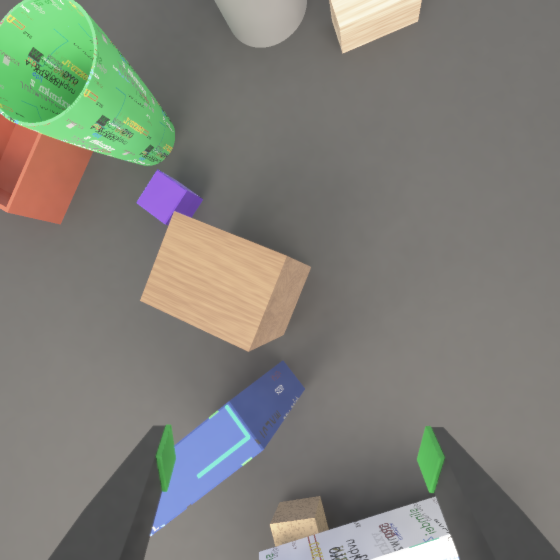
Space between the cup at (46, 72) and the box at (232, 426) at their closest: 18.5 cm
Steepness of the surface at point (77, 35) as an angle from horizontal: 84 degrees
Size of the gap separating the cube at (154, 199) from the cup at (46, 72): 1.7 cm
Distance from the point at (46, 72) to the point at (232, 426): 26.9 cm
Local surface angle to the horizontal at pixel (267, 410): 90 degrees
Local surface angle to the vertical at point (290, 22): 1 degree
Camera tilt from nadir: 13 degrees
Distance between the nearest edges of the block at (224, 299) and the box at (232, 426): 2.0 cm
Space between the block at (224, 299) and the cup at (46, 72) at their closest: 7.7 cm
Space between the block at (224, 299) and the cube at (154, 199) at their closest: 3.5 cm
